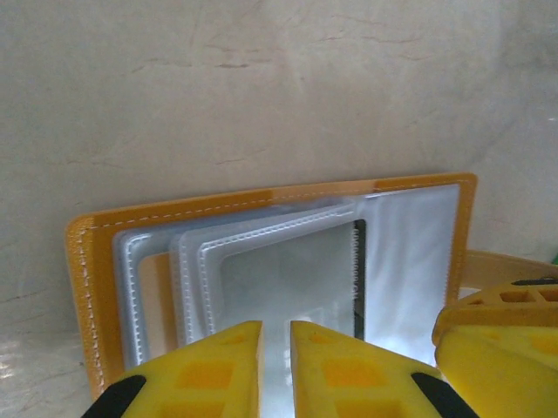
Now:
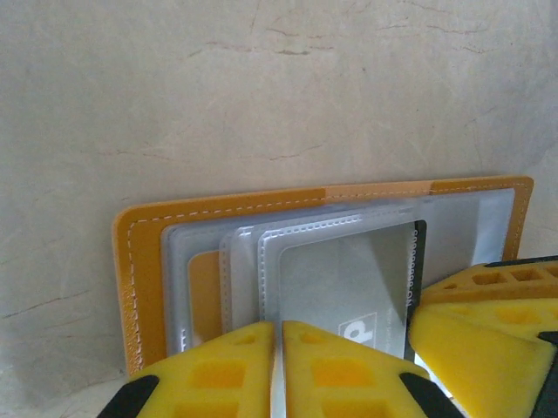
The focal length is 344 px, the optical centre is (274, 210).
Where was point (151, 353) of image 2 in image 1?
[107, 348]
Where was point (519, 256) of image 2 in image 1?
[468, 248]
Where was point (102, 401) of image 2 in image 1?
[64, 392]
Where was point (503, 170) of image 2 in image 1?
[447, 167]
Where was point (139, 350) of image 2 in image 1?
[95, 345]
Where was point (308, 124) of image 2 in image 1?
[251, 130]
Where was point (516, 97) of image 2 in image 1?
[455, 100]
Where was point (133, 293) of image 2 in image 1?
[87, 294]
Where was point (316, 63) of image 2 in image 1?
[256, 74]
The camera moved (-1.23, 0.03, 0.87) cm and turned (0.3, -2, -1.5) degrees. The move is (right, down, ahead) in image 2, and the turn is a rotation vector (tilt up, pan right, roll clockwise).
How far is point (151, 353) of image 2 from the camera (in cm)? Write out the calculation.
Match in image 1: (107, 348)
Lens distortion: small
Corrected for the turn = (107, 348) rotated by (-0.3, 2, 1.5) degrees = (118, 344)
Parallax in x = 118 − 151 = -33 px
Pixels from centre = 118 − 274 = -156 px
Depth = (focal length × move right − pixels from centre × move ahead) / parallax = (344 × (-1.23) − (-156) × 0.87) / (-33) = (-423.12 − (-135.72)) / (-33) = -287.4 / (-33) = 8.7 cm
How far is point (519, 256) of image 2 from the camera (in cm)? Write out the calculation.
Match in image 1: (468, 248)
Lens distortion: small
Corrected for the turn = (468, 248) rotated by (-0.3, 2, 1.5) degrees = (483, 256)
Parallax in x = 483 − 519 = -36 px
Pixels from centre = 483 − 274 = 209 px
Depth = (focal length × move right − pixels from centre × move ahead) / parallax = (344 × (-1.23) − 209 × 0.87) / (-36) = (-423.12 − 181.83) / (-36) = -604.95 / (-36) = 16.8 cm
